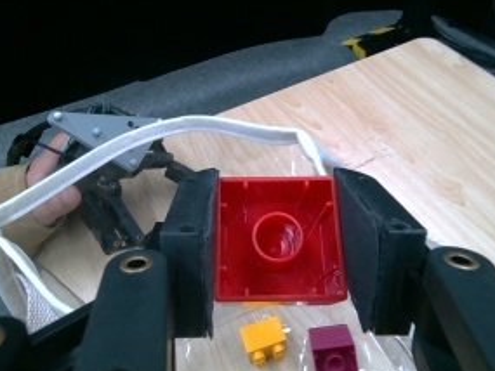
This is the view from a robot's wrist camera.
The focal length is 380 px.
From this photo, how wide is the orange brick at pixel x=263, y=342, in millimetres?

32

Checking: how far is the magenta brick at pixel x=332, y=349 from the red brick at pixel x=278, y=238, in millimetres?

218

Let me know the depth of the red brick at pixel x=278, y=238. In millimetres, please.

99

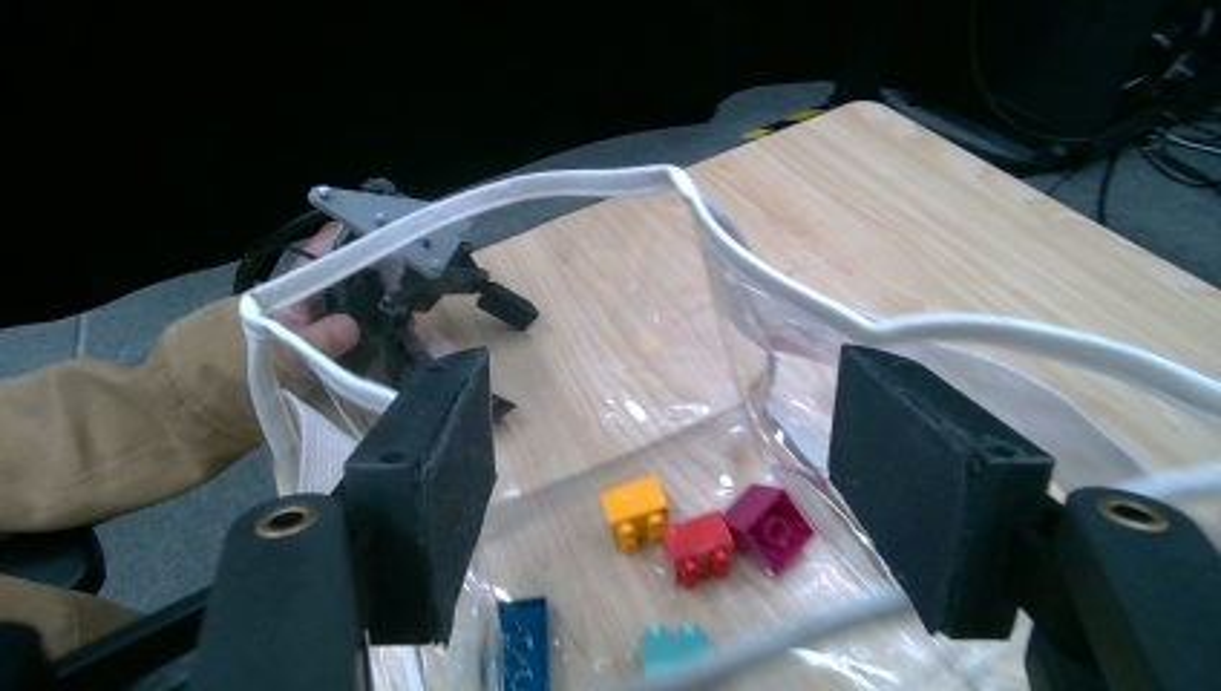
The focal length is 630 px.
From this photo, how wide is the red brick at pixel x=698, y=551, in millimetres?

31

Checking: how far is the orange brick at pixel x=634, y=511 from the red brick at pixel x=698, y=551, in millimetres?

37

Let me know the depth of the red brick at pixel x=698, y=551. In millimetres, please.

300

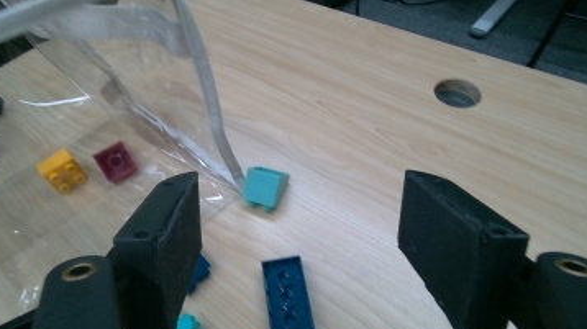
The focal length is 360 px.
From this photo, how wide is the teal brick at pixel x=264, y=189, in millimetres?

35

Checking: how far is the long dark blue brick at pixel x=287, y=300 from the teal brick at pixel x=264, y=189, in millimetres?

96

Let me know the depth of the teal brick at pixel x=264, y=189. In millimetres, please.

315

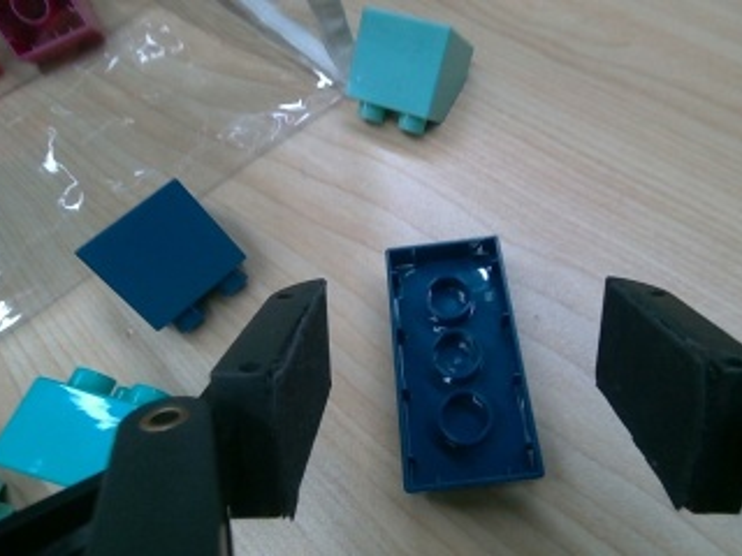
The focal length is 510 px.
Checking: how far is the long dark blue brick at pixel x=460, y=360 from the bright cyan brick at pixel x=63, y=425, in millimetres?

90

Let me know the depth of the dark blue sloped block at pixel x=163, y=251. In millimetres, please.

135

